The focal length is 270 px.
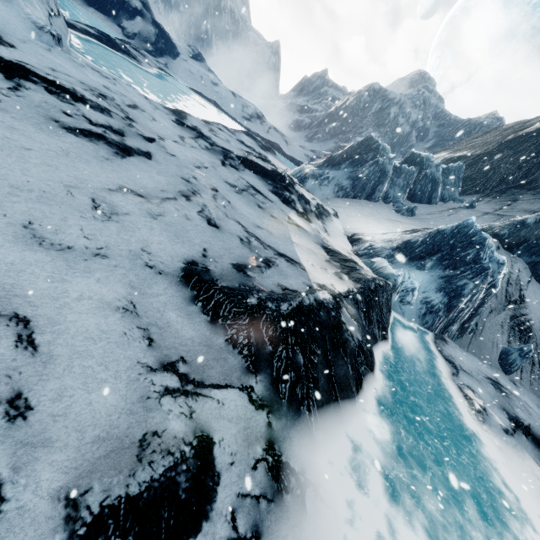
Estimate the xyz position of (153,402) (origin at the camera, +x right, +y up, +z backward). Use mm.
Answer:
(-1556, -1770, -3596)

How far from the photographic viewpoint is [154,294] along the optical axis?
5.25m

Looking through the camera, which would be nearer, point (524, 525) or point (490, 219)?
point (524, 525)

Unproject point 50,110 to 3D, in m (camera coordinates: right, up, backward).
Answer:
(-6.24, 4.51, -7.66)

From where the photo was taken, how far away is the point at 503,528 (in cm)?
663

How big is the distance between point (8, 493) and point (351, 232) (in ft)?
66.0

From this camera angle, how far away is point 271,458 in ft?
13.7

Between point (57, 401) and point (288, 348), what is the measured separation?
3.88 metres

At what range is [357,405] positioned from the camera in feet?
21.6

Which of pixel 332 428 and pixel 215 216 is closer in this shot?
pixel 332 428

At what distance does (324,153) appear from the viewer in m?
53.4

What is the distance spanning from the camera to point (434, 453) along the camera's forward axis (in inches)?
290

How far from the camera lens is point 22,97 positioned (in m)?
7.32

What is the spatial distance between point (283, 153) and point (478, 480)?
39.9 meters

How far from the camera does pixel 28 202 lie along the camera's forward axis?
16.5 ft

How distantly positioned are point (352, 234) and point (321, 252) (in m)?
8.38

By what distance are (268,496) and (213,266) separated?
4.53 meters

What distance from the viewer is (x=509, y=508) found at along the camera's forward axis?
7.33 meters

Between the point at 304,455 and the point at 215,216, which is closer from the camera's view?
the point at 304,455

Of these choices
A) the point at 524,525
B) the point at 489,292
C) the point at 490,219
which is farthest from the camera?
the point at 490,219

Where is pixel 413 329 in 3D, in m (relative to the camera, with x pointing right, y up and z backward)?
(7.38, -3.07, -13.93)

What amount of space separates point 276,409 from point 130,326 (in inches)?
115

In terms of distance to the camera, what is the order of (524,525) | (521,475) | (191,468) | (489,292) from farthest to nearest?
(489,292)
(521,475)
(524,525)
(191,468)
